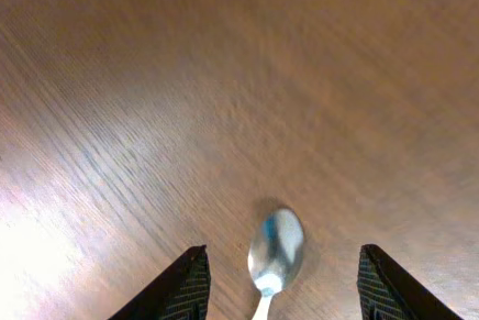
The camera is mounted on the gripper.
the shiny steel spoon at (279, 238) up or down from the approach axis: down
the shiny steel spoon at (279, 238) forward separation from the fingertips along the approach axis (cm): 7.5
